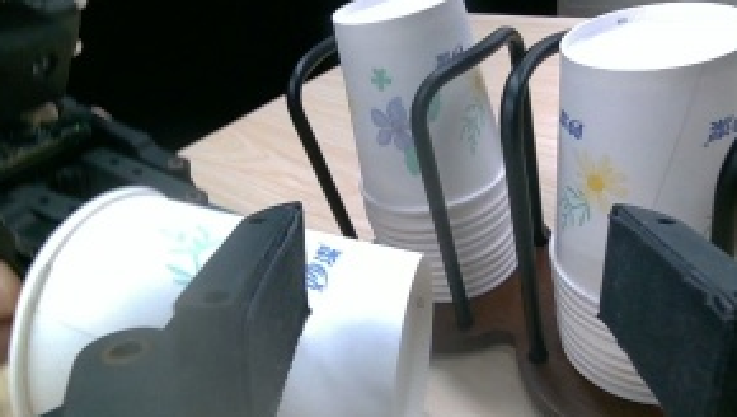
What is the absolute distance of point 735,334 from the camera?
0.065 meters

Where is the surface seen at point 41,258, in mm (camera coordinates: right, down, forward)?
(-70, 11, 124)

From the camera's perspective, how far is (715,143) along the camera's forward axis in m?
0.139

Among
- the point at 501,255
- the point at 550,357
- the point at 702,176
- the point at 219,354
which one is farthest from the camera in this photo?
the point at 501,255

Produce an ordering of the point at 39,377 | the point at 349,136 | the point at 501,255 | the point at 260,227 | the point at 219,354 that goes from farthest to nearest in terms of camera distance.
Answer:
the point at 349,136
the point at 501,255
the point at 39,377
the point at 260,227
the point at 219,354

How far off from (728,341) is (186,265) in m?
0.103

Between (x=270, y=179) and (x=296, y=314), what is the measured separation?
37.1 cm

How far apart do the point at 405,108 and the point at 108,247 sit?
0.404 ft

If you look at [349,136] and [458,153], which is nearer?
[458,153]

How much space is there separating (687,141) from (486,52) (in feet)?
0.266

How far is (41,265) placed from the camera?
0.123 metres

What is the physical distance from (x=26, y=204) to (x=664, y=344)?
168 mm

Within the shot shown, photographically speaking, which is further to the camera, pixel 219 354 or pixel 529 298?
pixel 529 298

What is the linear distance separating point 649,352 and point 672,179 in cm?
7.9

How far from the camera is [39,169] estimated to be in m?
0.184

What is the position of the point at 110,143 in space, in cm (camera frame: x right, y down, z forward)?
(-9.2, -2.3, 20.5)

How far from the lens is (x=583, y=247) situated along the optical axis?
0.576ft

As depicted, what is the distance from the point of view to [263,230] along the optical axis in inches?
3.42

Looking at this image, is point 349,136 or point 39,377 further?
point 349,136

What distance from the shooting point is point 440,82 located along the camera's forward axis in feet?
0.624

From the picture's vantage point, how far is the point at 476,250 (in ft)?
0.805

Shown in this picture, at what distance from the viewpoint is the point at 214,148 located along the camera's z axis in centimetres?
53.6

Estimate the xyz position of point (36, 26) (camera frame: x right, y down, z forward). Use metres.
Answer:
(-0.102, -0.056, 0.176)
